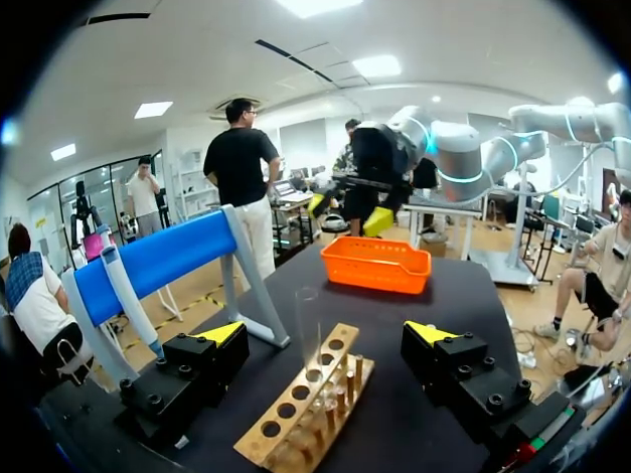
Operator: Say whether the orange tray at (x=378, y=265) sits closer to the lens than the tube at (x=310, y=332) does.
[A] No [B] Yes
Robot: A
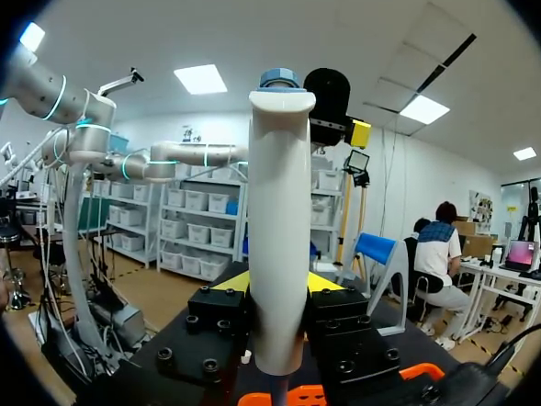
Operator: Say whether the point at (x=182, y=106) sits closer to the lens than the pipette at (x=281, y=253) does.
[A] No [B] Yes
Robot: A
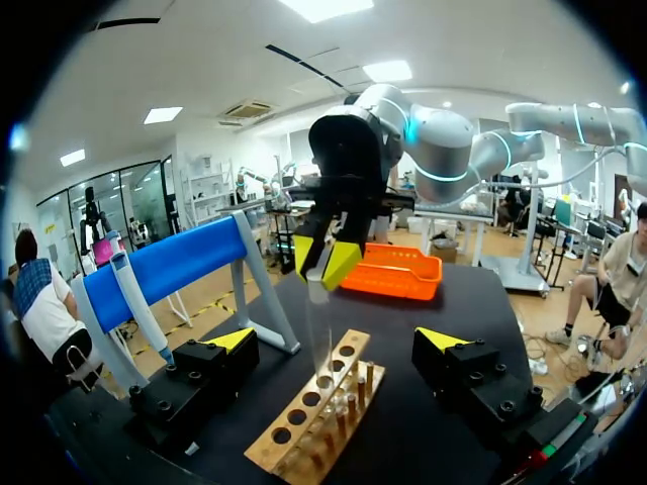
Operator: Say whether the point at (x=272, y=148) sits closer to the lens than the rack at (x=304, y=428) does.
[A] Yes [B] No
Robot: B
